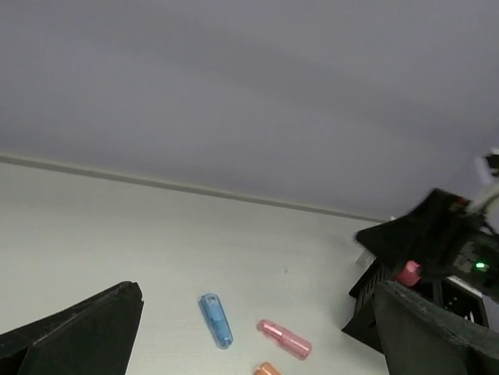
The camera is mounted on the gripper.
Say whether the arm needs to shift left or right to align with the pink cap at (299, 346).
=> right
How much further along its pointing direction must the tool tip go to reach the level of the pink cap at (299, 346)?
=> approx. 16.7cm
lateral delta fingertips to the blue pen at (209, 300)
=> left 8.3cm
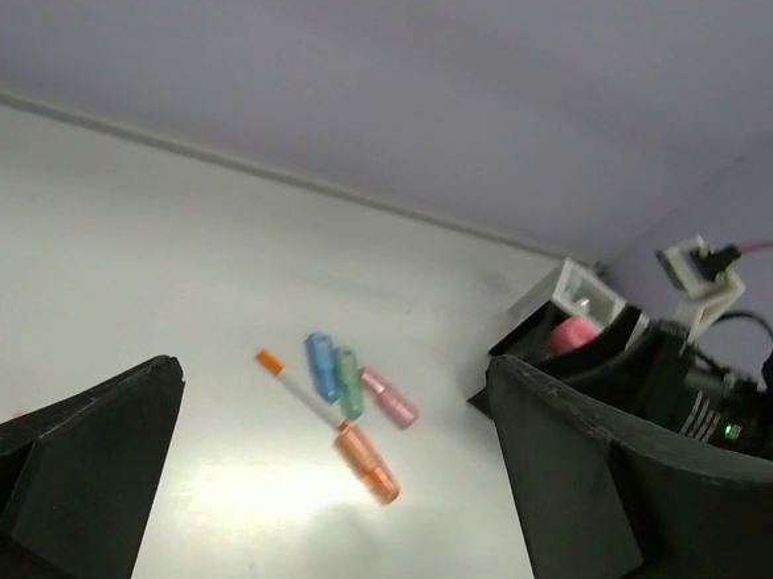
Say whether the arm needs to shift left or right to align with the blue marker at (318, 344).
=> left
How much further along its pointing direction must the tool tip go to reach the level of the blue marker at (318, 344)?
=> approx. 25.9cm
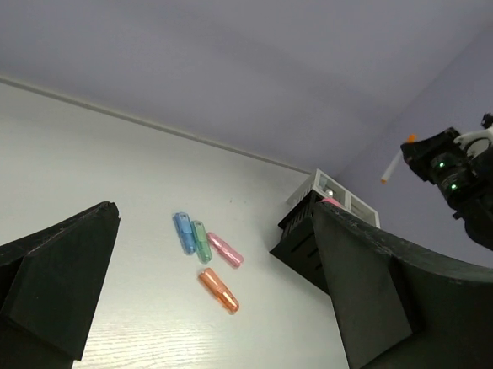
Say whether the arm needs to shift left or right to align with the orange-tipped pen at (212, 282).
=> left
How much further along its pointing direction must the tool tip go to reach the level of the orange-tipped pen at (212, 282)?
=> approx. 11.9cm
